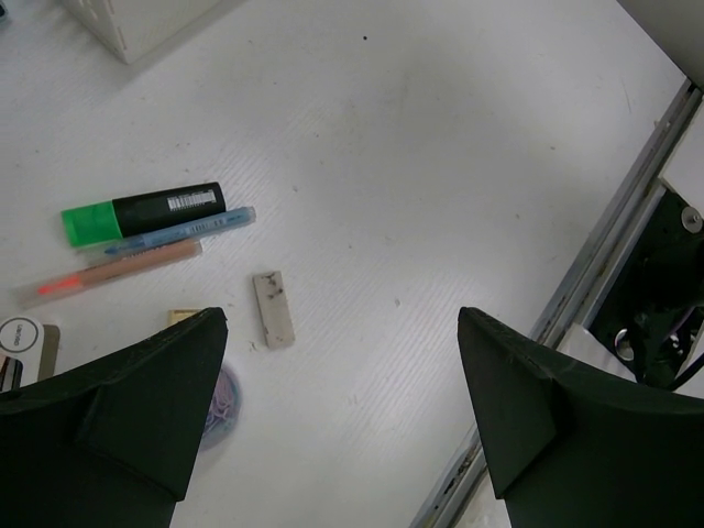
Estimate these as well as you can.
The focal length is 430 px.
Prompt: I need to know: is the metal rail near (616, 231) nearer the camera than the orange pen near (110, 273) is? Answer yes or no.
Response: no

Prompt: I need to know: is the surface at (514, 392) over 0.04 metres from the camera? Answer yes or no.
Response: yes

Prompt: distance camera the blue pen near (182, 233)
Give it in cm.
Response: That's 30.7 centimetres.

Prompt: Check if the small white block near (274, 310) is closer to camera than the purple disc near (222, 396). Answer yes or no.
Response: no

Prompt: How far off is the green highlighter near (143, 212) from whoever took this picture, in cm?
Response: Somewhere near 29.6 centimetres.

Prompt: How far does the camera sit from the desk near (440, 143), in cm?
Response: 39.3 centimetres or so.

